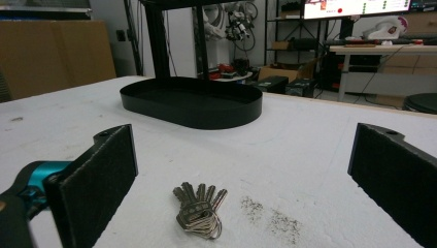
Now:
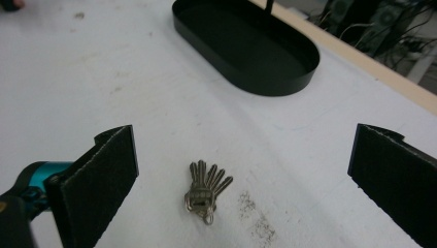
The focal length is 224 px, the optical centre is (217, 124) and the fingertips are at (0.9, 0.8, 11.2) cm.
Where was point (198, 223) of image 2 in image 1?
[203, 244]
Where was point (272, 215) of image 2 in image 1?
[285, 207]
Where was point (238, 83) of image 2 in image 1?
[200, 124]
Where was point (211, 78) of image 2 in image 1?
[171, 128]
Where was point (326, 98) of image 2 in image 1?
[281, 118]
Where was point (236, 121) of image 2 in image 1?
[209, 149]
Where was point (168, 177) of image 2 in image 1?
[150, 212]
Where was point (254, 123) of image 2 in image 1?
[227, 147]
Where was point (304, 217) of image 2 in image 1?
[317, 198]
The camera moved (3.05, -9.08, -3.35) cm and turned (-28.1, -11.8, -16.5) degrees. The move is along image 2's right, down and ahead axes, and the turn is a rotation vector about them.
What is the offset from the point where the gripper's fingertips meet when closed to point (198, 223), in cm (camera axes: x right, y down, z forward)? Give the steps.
Match in image 1: (203, 244)
Lens distortion: small
Without the rotation = (203, 244) rotated by (28.1, 11.8, 16.5) degrees = (234, 124)
Disparity in y = 124 - 223 = -99 px
Pixels from centre = 124 - 124 = 0 px
Depth = (focal length × move down - pixels from centre × move ahead) / disparity = (224 × (-9.08) - 0 × (-3.35)) / (-99) = (-2033.92 - 0) / (-99) = -2033.92 / (-99) = 20.5 cm
Right of the camera = (x - centre x) × depth / focal length = (198 - 217) × 20.5 / 224 = -1.7 cm
Down from the camera = (y - centre y) × depth / focal length = (223 - 124) × 20.5 / 224 = 9.1 cm
From the fingertips = (right, down, depth) - fingertips = (-1.7, 9.1, 20.5) - (0.9, 0.8, 11.2) = (-2.6, 8.3, 9.3) cm
Between the fingers? no
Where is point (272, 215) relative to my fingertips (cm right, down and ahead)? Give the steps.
Match in image 1: (285, 207)
Lens distortion: small
Without the rotation = (285, 207) rotated by (28.1, 11.8, 16.5) degrees = (321, 119)
Disparity in y = 119 - 215 = -96 px
Pixels from centre = 119 - 124 = -5 px
Depth = (focal length × move down - pixels from centre × move ahead) / disparity = (224 × (-9.08) - (-5) × (-3.35)) / (-96) = (-2033.92 - 16.75) / (-96) = -2050.67 / (-96) = 21.4 cm
Right of the camera = (x - centre x) × depth / focal length = (272 - 217) × 21.4 / 224 = 5.3 cm
Down from the camera = (y - centre y) × depth / focal length = (215 - 124) × 21.4 / 224 = 8.7 cm
From the fingertips = (right, down, depth) - fingertips = (5.3, 8.7, 21.4) - (0.9, 0.8, 11.2) = (4.4, 7.9, 10.2) cm
Between the fingers? no
